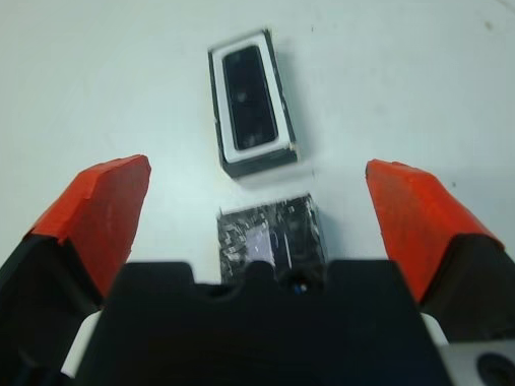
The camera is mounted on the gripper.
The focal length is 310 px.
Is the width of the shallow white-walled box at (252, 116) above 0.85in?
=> Yes.
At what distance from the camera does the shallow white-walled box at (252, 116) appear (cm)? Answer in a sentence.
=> In camera coordinates, the shallow white-walled box at (252, 116) has a depth of 21.4cm.
